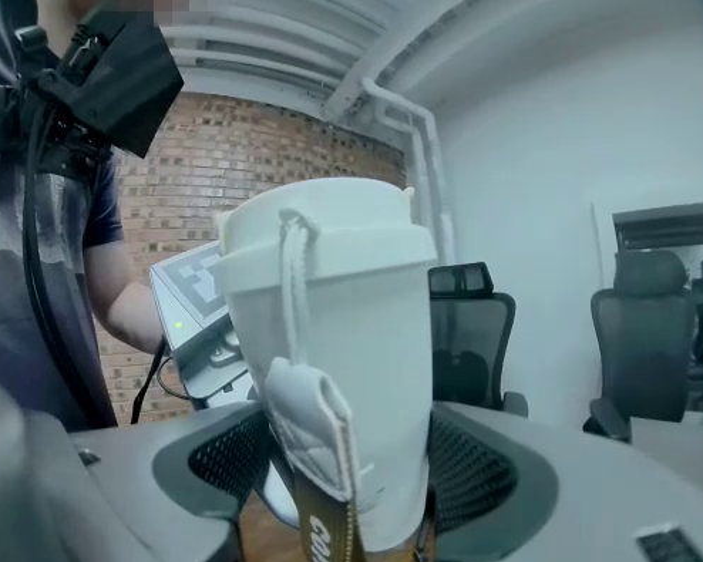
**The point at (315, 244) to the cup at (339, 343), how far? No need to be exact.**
1in.

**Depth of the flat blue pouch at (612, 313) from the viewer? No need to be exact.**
I can't see the flat blue pouch here.

